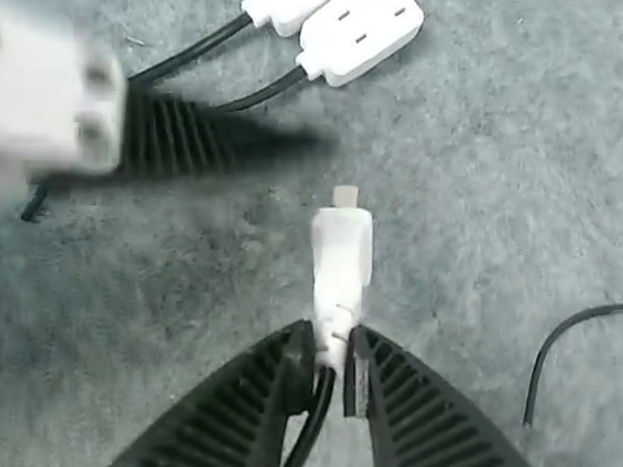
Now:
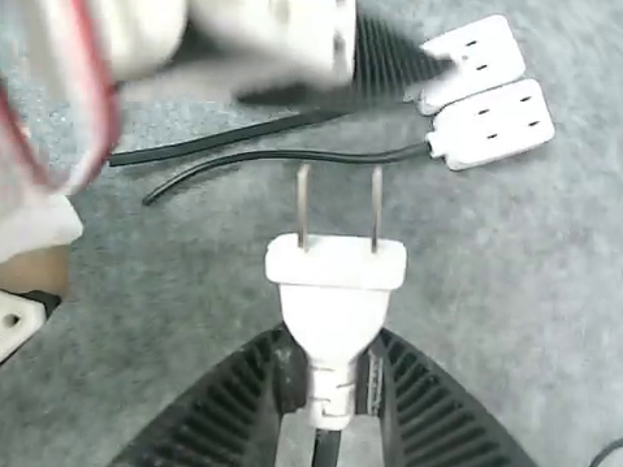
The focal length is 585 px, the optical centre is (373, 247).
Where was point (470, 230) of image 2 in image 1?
[364, 146]
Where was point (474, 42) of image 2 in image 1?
out of view
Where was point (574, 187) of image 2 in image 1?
[465, 76]
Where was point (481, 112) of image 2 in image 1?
[343, 16]
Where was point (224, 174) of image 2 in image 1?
hidden
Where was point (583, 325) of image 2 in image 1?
[506, 214]
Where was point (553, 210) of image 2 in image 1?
[448, 103]
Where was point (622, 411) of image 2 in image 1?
[566, 290]
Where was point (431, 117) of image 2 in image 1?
[294, 37]
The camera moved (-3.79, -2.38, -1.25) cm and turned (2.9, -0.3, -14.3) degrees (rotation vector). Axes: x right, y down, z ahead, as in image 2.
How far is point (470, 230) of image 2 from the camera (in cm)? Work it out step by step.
Same point in image 1: (364, 146)
Lens distortion: small
Without the rotation = (364, 146) rotated by (-2.9, 0.3, 14.3) degrees = (388, 177)
Disparity in x = 388 − 470 = -82 px
Pixels from centre = 388 − 373 = 15 px
Depth = (focal length × move right − pixels from centre × move ahead) ÷ disparity = (585 × (-3.79) − 15 × (-1.25)) ÷ (-82) = (-2217.15 − (-18.75)) ÷ (-82) = -2198.4 ÷ (-82) = 26.8 cm
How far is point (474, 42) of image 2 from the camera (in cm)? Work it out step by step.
Same point in image 1: out of view, so can't triangulate
Estimated depth ≈ 26.0 cm
